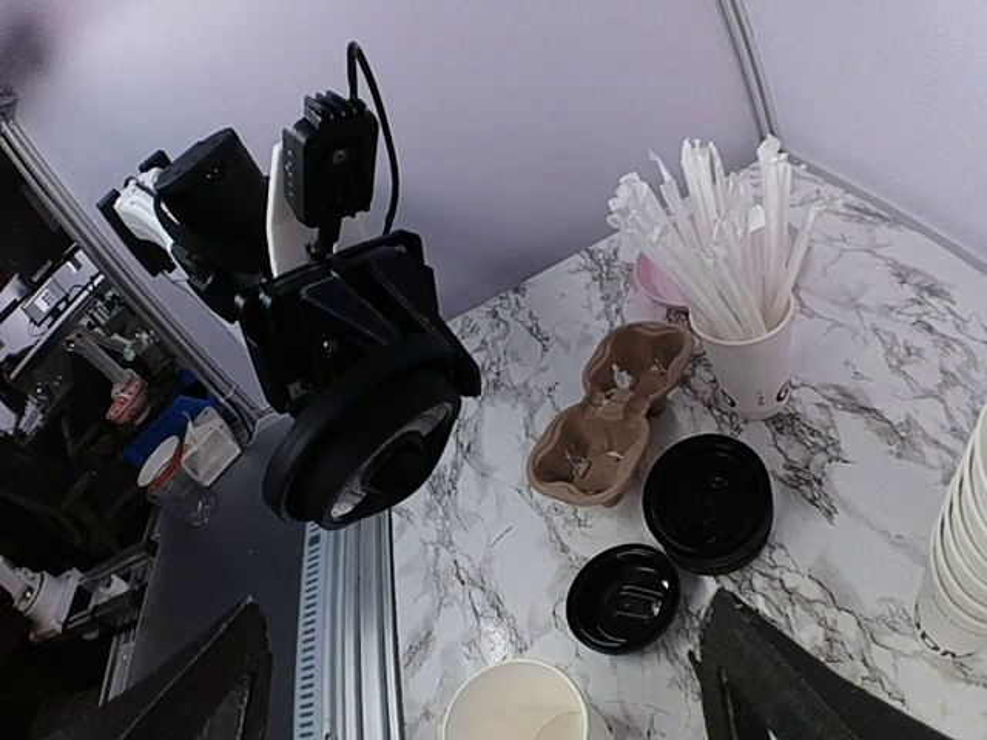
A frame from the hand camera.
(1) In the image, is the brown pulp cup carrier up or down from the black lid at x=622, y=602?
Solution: up
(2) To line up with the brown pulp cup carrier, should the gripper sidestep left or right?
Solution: right
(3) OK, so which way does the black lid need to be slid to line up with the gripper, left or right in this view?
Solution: left
